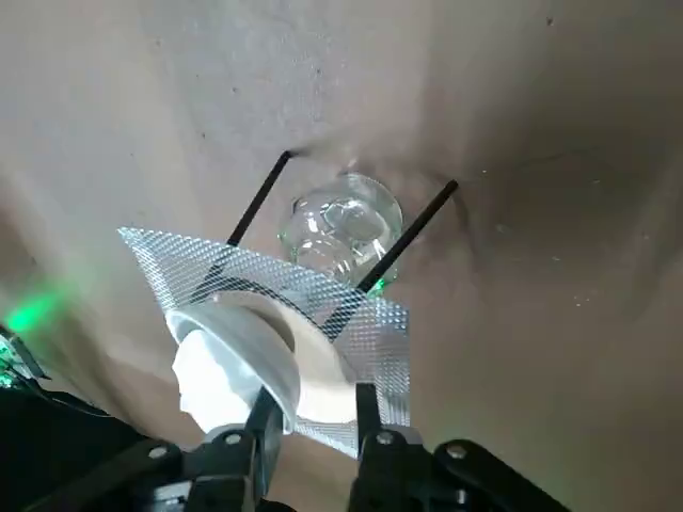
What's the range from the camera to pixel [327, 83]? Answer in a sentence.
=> Pixel [327, 83] sits 23.2 centimeters from the camera.
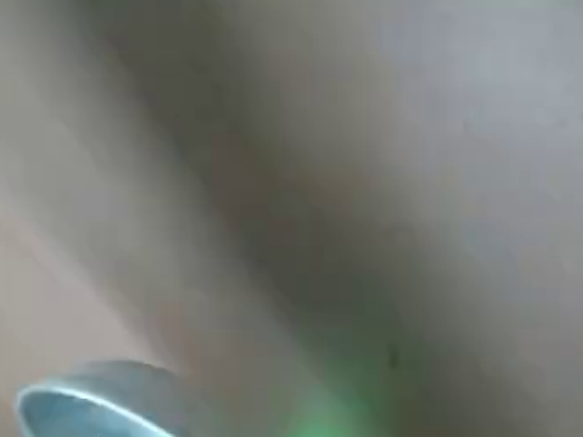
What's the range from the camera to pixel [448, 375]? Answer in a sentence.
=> Pixel [448, 375] sits 38.6 centimeters from the camera.
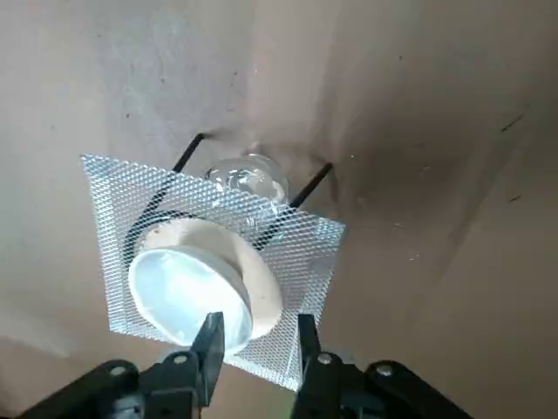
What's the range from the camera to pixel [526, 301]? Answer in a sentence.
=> Pixel [526, 301] sits 28.1 centimeters from the camera.
